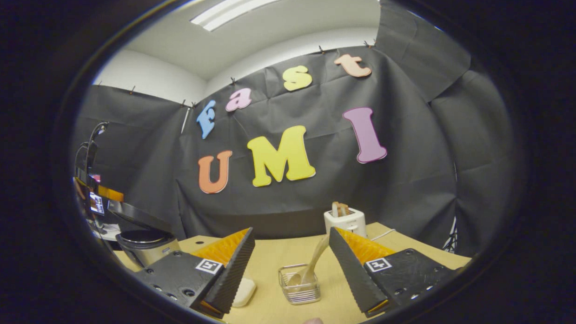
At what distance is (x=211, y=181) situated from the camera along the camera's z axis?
3.024ft

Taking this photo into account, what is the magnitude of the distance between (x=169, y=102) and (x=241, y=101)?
939mm

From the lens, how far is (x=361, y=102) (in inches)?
27.25

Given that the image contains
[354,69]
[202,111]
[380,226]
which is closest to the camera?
[380,226]

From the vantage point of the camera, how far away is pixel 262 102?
0.961 metres

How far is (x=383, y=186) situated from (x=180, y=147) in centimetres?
156.1

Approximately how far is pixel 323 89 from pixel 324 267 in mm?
993

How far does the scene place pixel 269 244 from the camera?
0.664 metres

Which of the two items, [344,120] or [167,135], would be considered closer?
[344,120]

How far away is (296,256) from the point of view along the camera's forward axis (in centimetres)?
48.6

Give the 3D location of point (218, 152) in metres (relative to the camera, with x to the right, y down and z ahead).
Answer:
(-0.479, -0.085, 0.977)

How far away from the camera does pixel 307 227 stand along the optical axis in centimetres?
69.4

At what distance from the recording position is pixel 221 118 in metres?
1.070

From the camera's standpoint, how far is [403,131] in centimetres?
59.6

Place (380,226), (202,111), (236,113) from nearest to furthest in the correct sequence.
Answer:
(380,226)
(236,113)
(202,111)

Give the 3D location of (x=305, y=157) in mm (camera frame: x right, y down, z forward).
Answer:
(85, -28, 744)

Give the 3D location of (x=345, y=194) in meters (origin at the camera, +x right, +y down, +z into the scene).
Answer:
(0.268, 0.166, 0.657)

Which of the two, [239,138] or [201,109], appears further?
[201,109]

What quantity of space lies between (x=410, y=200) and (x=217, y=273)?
81.5 cm

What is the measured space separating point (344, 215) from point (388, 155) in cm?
38.9

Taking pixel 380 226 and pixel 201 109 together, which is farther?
pixel 201 109

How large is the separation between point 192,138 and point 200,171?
1.350ft

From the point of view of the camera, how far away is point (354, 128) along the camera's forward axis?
67.8 centimetres
